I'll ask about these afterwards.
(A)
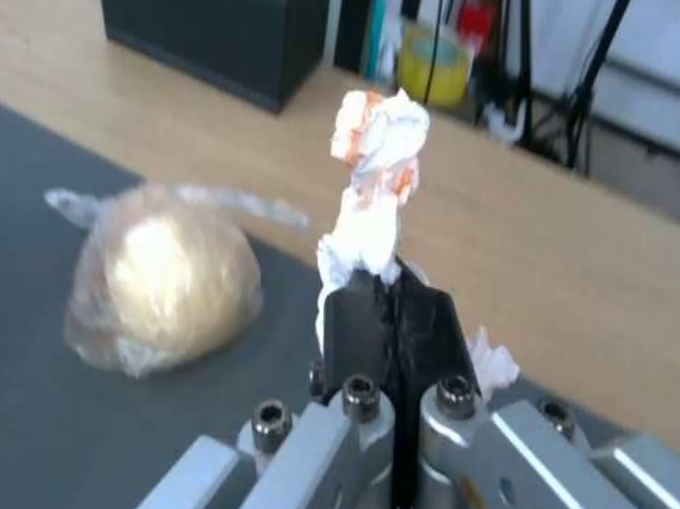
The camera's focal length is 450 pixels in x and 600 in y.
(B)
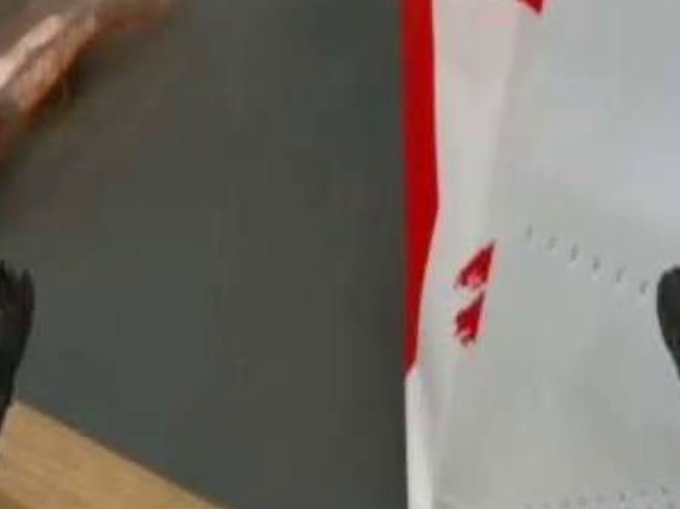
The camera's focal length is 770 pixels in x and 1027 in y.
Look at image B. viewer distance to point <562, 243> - 6.7 inches
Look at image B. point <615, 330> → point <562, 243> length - 0.7 inches
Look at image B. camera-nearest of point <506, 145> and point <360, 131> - point <506, 145>
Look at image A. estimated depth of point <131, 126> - 15.6 inches
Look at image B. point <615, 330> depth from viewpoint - 6.7 inches
